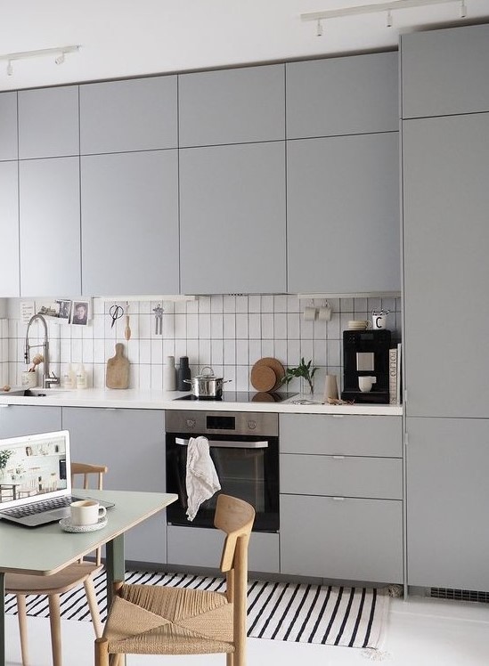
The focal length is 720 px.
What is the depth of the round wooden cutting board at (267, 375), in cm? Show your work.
Edge pixels: (267, 357), (267, 392)
Real size ≈ 20.2 cm
Size in the image = 392 - 357 = 35 px
Depth = focal length * real size / size in the image = 720 * 20.2 / 35 = 415.5 cm
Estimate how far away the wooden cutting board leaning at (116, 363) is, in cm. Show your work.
Edge pixels: (119, 342), (118, 389)
Real size ≈ 28.5 cm
Size in the image = sqrt((119 - 118)^2 + (389 - 342)^2) = 47 px
Depth = focal length * real size / size in the image = 720 * 28.5 / 47 = 436.6 cm
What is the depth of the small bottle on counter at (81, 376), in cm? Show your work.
Edge pixels: (81, 364), (81, 389)
Real size ≈ 15.2 cm
Size in the image = 389 - 364 = 25 px
Depth = focal length * real size / size in the image = 720 * 15.2 / 25 = 437.8 cm
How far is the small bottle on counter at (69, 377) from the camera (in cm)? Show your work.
Edge pixels: (69, 363), (69, 389)
Real size ≈ 15.4 cm
Size in the image = 389 - 363 = 26 px
Depth = focal length * real size / size in the image = 720 * 15.4 / 26 = 426.5 cm
